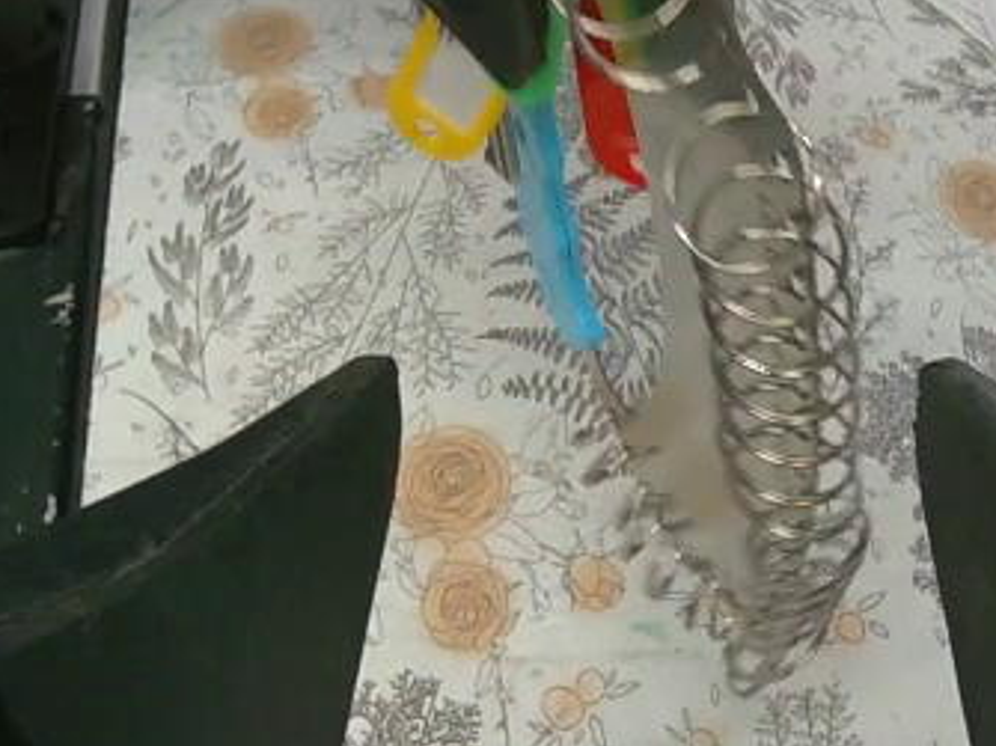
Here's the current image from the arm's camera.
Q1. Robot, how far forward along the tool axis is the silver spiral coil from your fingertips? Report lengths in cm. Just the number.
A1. 3

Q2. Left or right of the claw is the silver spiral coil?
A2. right

